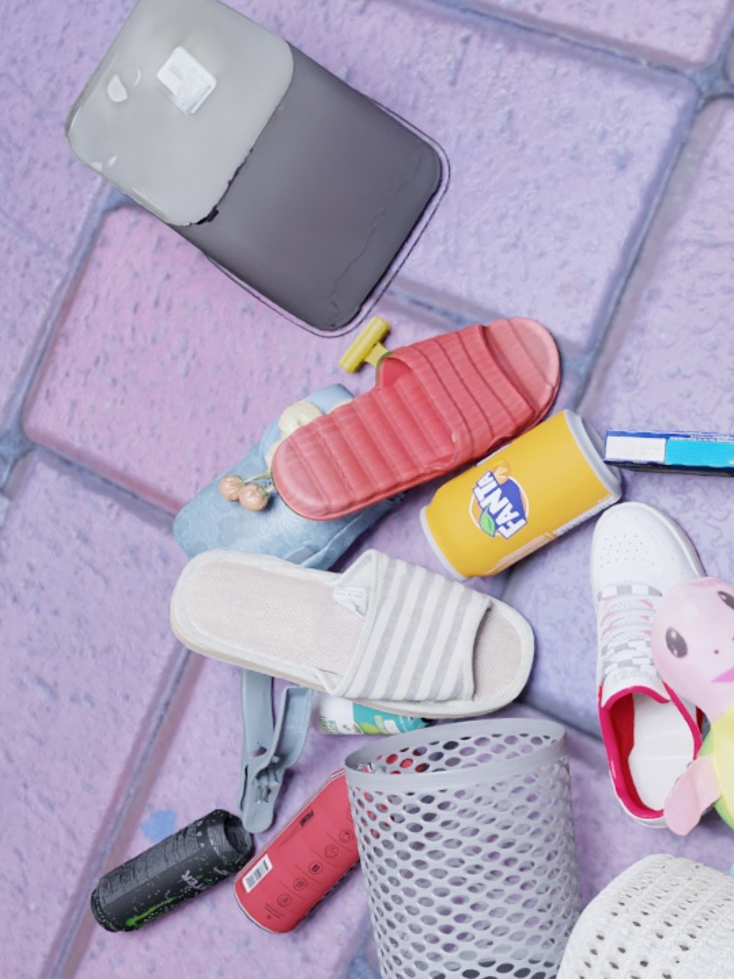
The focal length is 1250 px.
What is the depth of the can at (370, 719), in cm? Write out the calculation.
Edge pixels: (316, 698), (428, 725)
Physical size across the view ≈ 9.1 cm
Apparent size = sqrt((428 - 316)^2 + (725 - 698)^2) = 115 px
Distance from the camera = focal length * physical size / apparent size = 1250 * 9.1 / 115 = 98.9 cm
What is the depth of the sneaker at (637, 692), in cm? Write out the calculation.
Edge pixels: (647, 504), (647, 824)
Physical size across the view ≈ 22.8 cm
Apparent size = 824 - 504 = 320 px
Distance from the camera = focal length * physical size / apparent size = 1250 * 22.8 / 320 = 89.1 cm
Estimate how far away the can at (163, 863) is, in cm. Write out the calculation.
Edge pixels: (94, 916), (246, 830)
Physical size across the view ≈ 14.2 cm
Apparent size = sqrt((246 - 94)^2 + (916 - 830)^2) = 175 px
Distance from the camera = focal length * physical size / apparent size = 1250 * 14.2 / 175 = 101.4 cm
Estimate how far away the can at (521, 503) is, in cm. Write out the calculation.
Edge pixels: (434, 553), (599, 449)
Physical size across the view ≈ 14.7 cm
Apparent size = sqrt((599 - 434)^2 + (553 - 449)^2) = 195 px
Distance from the camera = focal length * physical size / apparent size = 1250 * 14.7 / 195 = 94.2 cm
